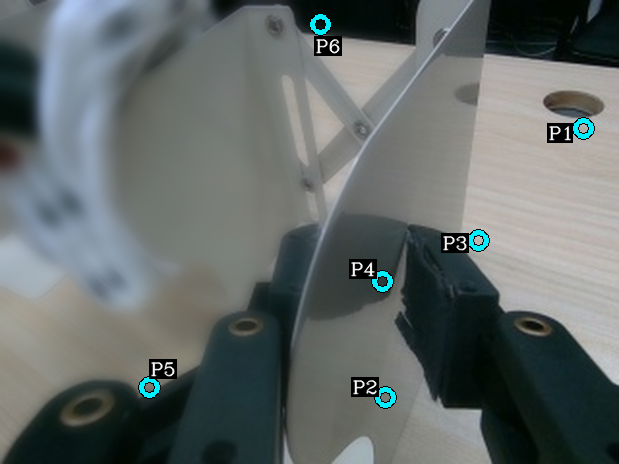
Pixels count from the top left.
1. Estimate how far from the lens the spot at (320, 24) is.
Its depth is about 65.9 inches.
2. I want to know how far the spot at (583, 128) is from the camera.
Around 13.5 inches.
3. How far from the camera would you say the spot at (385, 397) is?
5.7 inches, roughly.
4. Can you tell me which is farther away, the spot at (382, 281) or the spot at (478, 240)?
Farther: the spot at (478, 240)
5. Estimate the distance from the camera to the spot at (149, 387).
9.2 inches from the camera.
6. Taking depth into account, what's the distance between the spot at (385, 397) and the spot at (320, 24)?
Just about 69.6 inches.
